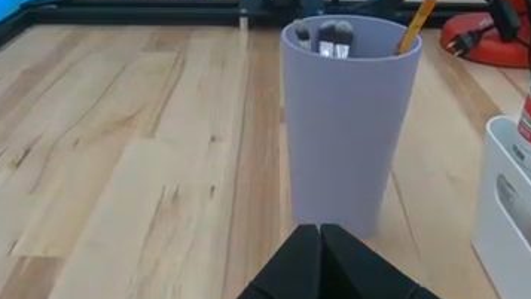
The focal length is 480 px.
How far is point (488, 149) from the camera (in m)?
0.278
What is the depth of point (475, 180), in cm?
38.0
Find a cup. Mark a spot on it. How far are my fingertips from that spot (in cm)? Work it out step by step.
Where the fingertips would meet: pixel (327, 239), depth ≈ 11.0 cm
Cup: pixel (347, 95), depth ≈ 24.8 cm
Ahead = object depth - fingertip depth = 24.8 - 11.0 = 13.8 cm
Right of the fingertips ≈ 2.3 cm
Down from the fingertips ≈ -4.9 cm
Straight-line distance = √(ahead² + right² + down²) = √(13.8² + 2.3² + (-4.9)²) = 14.8 cm
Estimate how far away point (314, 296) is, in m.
0.070
